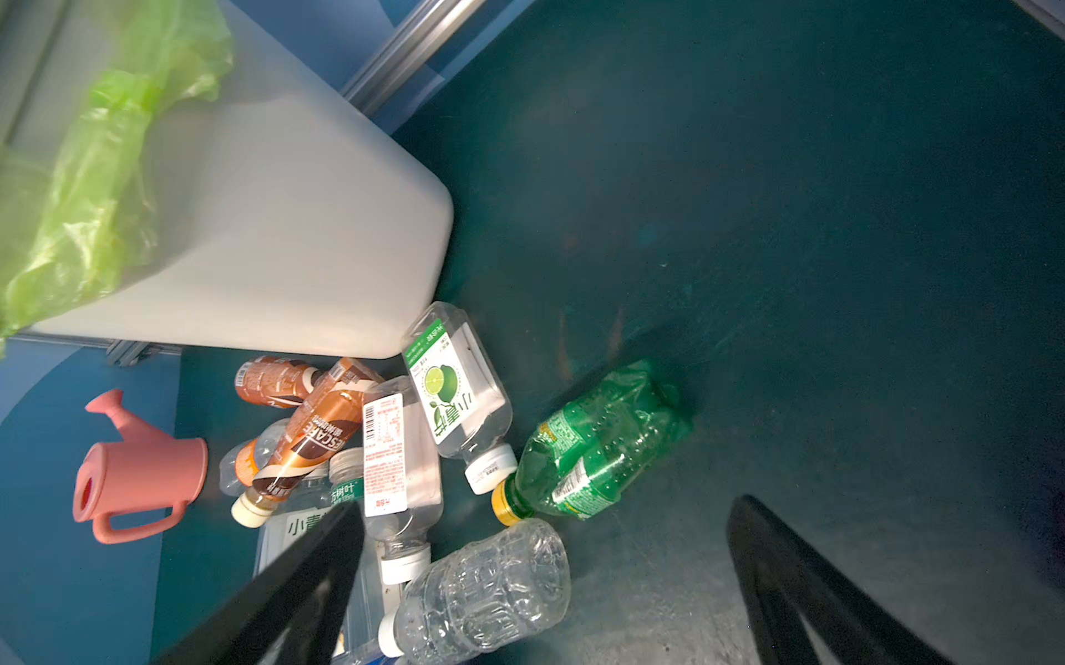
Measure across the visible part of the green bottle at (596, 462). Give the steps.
Real size ≈ 6.7 cm
Edges: (551, 415), (623, 490)
Apparent size = √((623 − 551)² + (490 − 415)²) = 104 px
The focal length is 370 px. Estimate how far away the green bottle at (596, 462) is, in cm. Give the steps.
Depth = focal length × real size ÷ apparent size = 370 × 6.7 ÷ 104 = 23.8 cm
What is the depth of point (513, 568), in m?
0.236
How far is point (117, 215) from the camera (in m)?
0.177
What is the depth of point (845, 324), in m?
0.224
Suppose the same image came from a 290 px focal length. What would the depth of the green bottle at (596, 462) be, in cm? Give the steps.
Depth = focal length × real size ÷ apparent size = 290 × 6.7 ÷ 104 = 18.7 cm
